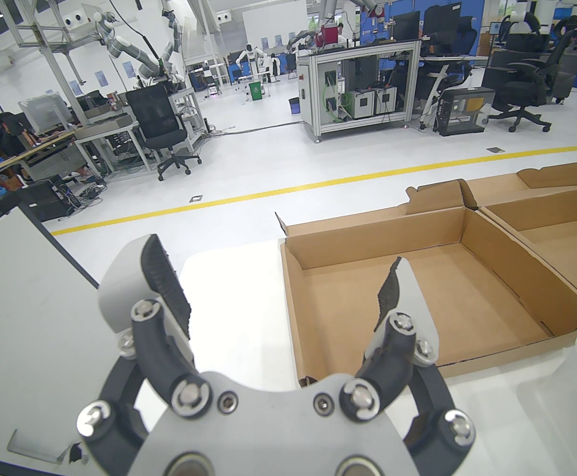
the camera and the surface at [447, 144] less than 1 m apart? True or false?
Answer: false
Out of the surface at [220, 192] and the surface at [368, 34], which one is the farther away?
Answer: the surface at [368, 34]
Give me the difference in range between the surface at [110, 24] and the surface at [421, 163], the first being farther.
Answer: 0.38 m
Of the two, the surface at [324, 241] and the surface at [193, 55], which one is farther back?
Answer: the surface at [193, 55]
